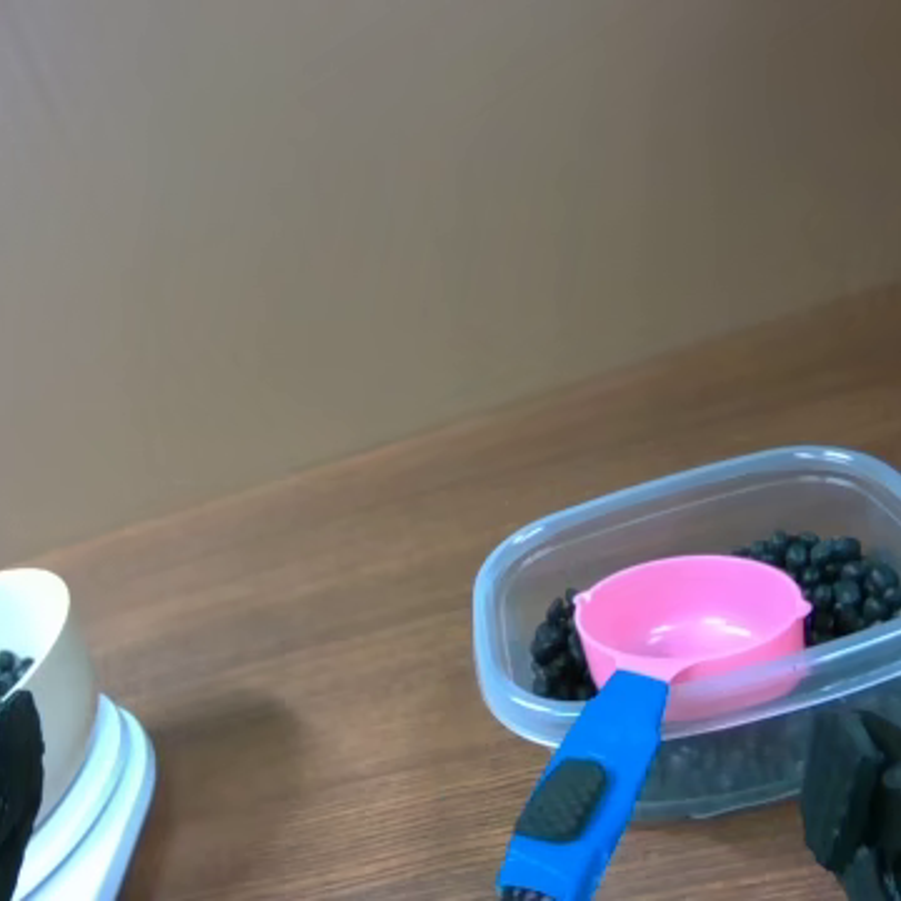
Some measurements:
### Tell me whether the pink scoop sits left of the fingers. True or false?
false

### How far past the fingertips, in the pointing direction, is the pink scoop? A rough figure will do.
175 mm

